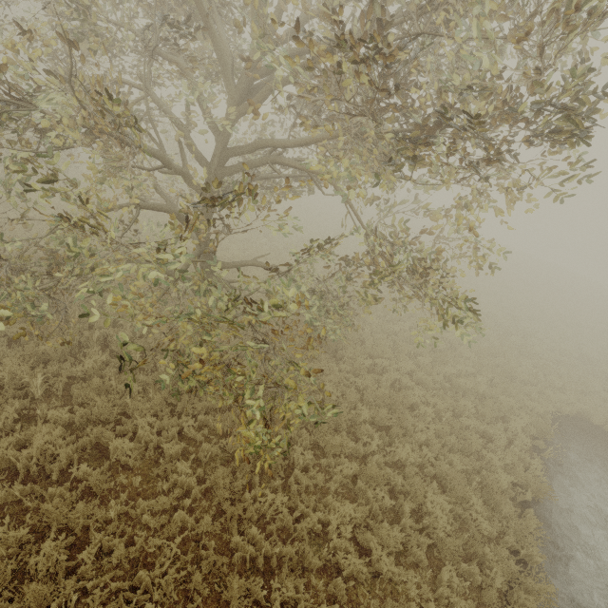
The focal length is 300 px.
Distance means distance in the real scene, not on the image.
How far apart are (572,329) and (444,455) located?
1954 centimetres

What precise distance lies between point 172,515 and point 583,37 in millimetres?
8600

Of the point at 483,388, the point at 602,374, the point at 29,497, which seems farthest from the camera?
the point at 602,374

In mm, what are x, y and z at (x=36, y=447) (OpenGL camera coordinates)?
(-4917, -2646, -5590)

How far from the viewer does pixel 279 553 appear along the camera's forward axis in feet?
17.9

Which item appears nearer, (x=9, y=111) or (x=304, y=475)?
(x=9, y=111)

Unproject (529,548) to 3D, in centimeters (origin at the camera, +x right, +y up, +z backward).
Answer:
(500, -542, -673)

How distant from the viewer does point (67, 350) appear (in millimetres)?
7602

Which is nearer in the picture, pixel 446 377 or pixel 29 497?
pixel 29 497

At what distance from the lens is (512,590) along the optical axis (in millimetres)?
5992

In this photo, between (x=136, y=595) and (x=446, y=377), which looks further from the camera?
(x=446, y=377)

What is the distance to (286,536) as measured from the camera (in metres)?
5.82

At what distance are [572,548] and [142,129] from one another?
12.4 meters

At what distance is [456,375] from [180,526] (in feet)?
35.3

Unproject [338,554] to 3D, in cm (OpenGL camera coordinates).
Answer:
(66, -476, -578)

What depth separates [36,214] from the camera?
12.2 metres

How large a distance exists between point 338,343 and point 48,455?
797 cm

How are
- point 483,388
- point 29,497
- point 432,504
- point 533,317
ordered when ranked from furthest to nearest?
point 533,317
point 483,388
point 432,504
point 29,497

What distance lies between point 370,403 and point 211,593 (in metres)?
5.75

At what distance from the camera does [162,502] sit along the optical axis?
570 cm

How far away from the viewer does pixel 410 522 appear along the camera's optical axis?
21.1 ft

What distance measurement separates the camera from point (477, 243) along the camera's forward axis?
241 inches
